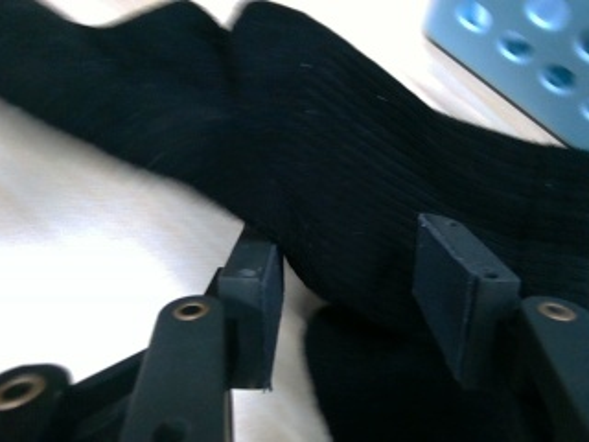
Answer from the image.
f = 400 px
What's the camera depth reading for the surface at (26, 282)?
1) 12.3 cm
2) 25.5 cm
1
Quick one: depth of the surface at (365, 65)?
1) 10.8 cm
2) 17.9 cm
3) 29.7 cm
1
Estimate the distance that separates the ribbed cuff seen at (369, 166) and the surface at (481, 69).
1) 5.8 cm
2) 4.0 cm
1
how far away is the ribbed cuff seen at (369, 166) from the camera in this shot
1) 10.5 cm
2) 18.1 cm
1
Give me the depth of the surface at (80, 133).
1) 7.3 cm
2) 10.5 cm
2
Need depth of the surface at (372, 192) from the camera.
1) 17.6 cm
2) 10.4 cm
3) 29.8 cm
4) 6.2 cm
2
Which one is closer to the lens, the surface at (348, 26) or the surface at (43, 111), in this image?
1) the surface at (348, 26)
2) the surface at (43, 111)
2
